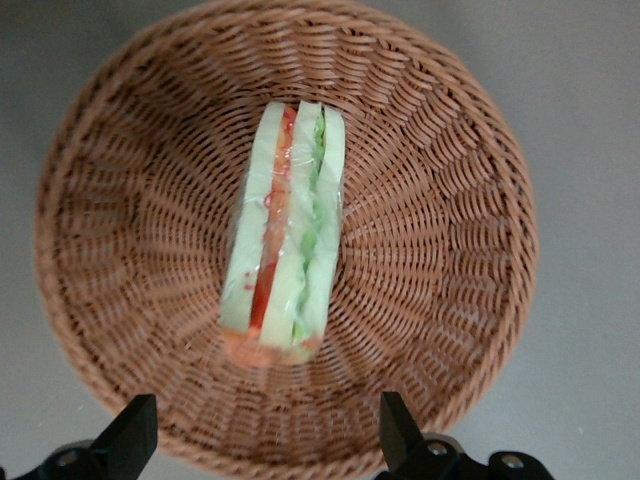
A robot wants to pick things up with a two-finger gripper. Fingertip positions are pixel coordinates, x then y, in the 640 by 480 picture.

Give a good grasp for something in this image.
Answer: [[224, 220], [359, 244]]

